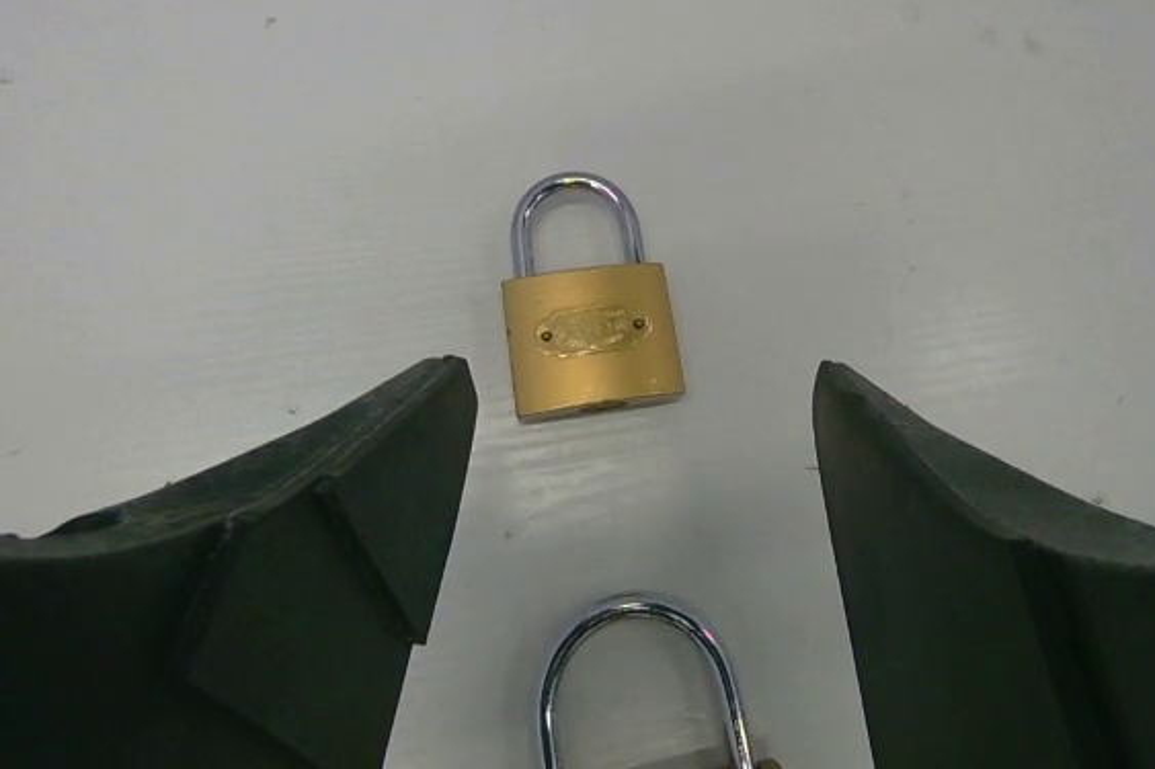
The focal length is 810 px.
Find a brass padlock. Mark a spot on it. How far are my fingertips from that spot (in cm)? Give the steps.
Where the fingertips would meet: pixel (640, 372), depth: about 15.0 cm
Brass padlock: pixel (589, 333), depth: about 22.9 cm
Forward = object depth - fingertip depth = 22.9 - 15.0 = 7.9 cm
Right of the fingertips: about -1.7 cm
Down from the fingertips: about -0.2 cm
Total distance = sqrt(forward^2 + right^2 + down^2) = sqrt(7.9^2 + (-1.7)^2 + (-0.2)^2) = 8.1 cm
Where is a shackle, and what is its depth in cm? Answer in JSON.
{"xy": [577, 179], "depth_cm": 25.1}
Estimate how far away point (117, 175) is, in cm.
23.6
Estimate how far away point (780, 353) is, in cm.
25.0
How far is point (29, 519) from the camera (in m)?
0.207
